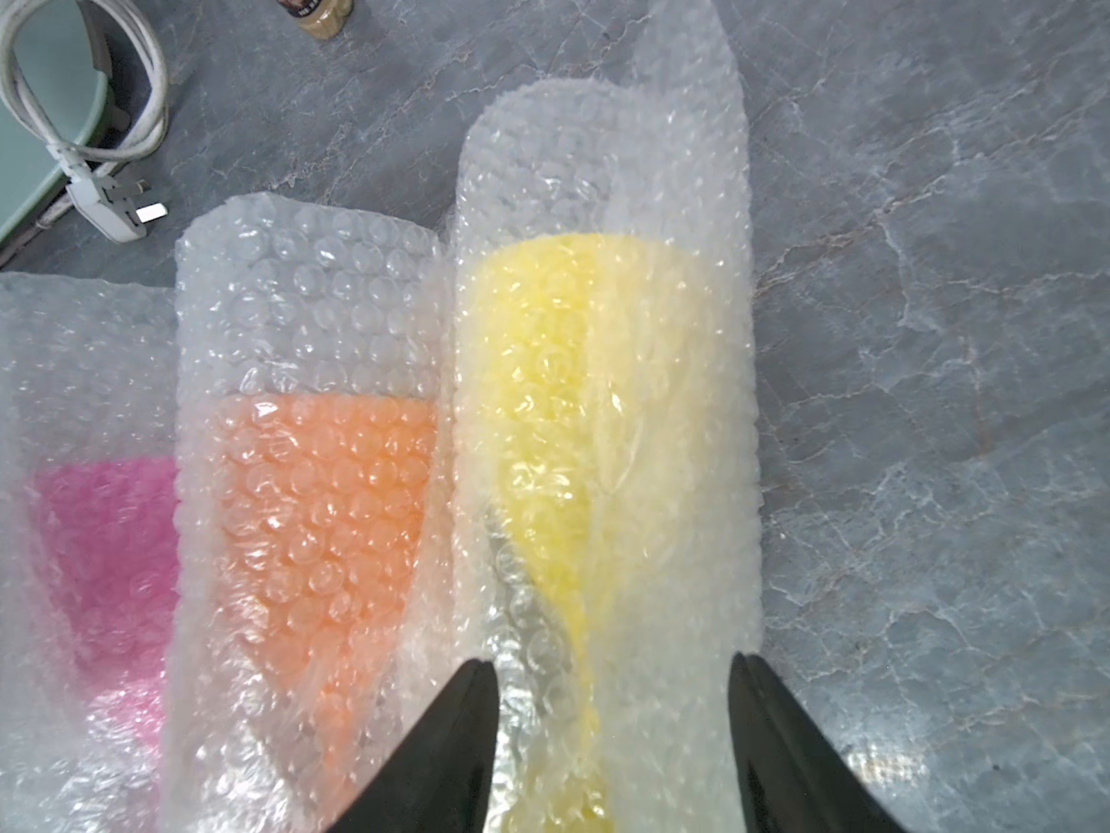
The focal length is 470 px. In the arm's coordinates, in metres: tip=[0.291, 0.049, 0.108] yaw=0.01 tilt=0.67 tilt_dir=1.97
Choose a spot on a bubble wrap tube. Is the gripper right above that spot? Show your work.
Bubble wrap tube: pixel (78, 339)
Spot straight below the gripper: (686, 589)
Offset right in the picture: about -0.218 m
Offset up in the picture: about 0.088 m
Picture right, in the arm's axes = (cos(yaw), sin(yaw)) = (cos(0.01), sin(0.01)) = (1.000, 0.010)
Picture up, in the arm's axes = (-sin(yaw), cos(yaw)) = (-0.010, 1.000)
Move = offset right * picture right + offset up * picture up = -0.218 * (1.000, 0.010) + 0.088 * (-0.010, 1.000) = (-0.219, 0.086) m
Target = tip + move = (0.291, 0.049) + (-0.219, 0.086) = (0.072, 0.135) m
Length of the move = sqrt((-0.219)^2 + 0.086^2) = 0.235 m
Lined up (within 0.02 m)? 0.235 >= 0.02, so no
